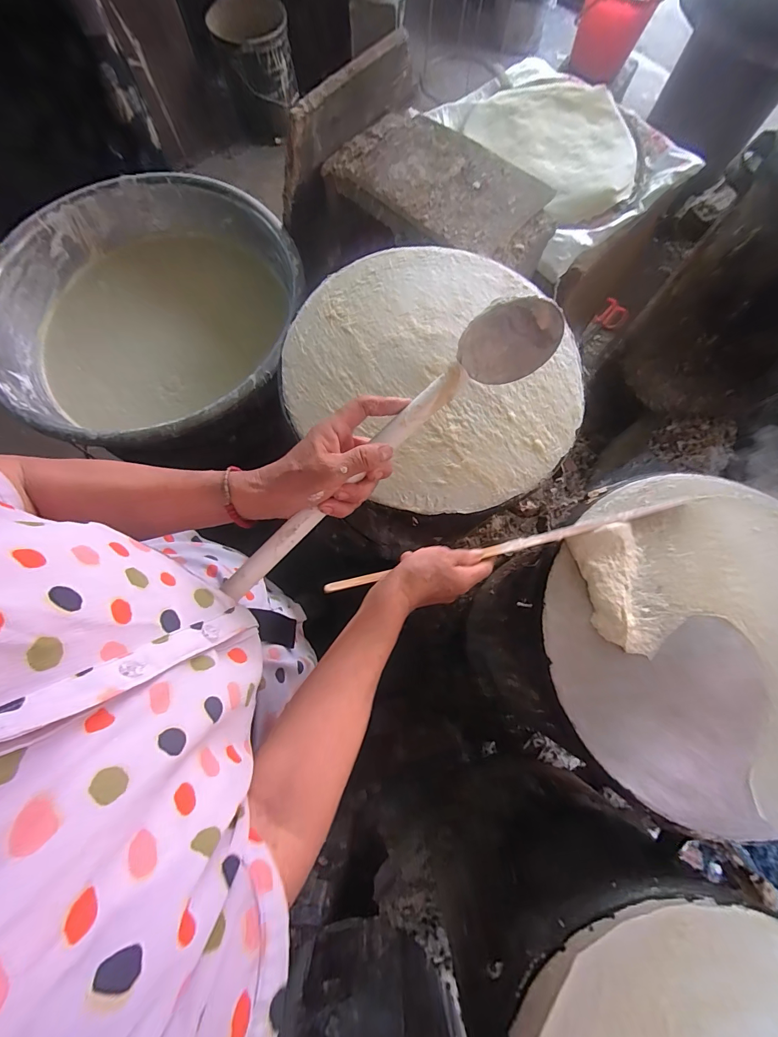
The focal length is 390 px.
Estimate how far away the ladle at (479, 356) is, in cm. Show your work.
Edges: (221, 586), (562, 312)
Real size ≈ 38.1 cm
Size in pixels = √((562 - 221)² + (586 - 312)²) = 437 px
Distance = focal length · real size / size in pixels = 390 · 38.1 / 437 = 34.0 cm
